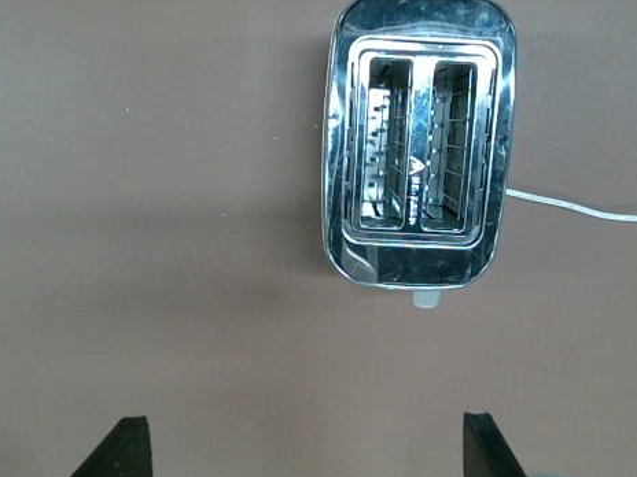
the brown table at column 148, row 203 range from camera: 634 millimetres.
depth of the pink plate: Not in view.
depth reading for the chrome-topped toaster: 434 millimetres.
